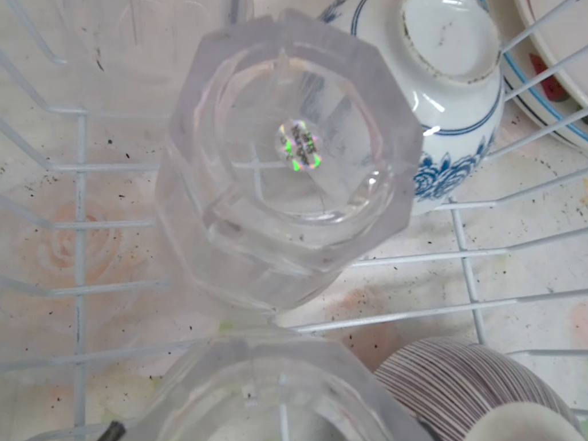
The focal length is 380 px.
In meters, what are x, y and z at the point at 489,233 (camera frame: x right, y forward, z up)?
(0.121, 0.249, -0.008)

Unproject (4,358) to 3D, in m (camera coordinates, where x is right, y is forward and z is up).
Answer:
(-0.128, 0.160, -0.057)

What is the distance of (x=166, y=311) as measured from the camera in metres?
0.184

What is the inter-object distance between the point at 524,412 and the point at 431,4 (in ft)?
0.503

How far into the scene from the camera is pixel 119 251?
184 millimetres

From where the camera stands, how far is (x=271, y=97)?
0.326 feet

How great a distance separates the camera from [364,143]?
0.335 ft

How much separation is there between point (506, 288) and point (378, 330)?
90 mm

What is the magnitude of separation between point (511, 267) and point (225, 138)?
22.0 centimetres

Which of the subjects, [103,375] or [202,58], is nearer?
[202,58]

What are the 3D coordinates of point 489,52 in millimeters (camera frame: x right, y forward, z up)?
(82, 171, 67)

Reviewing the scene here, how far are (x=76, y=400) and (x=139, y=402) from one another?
0.088 feet

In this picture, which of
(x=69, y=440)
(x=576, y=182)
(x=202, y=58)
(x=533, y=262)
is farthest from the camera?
(x=576, y=182)

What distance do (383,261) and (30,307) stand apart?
180 mm

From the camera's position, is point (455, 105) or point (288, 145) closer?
point (288, 145)

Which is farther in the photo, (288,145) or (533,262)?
(533,262)

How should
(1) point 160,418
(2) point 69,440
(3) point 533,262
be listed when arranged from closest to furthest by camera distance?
1. (1) point 160,418
2. (2) point 69,440
3. (3) point 533,262

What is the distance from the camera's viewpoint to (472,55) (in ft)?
0.554

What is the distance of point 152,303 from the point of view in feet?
0.600

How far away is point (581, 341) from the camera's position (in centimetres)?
24.9

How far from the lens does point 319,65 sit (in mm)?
102

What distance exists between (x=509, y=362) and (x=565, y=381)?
10.7cm

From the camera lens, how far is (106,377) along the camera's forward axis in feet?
0.557
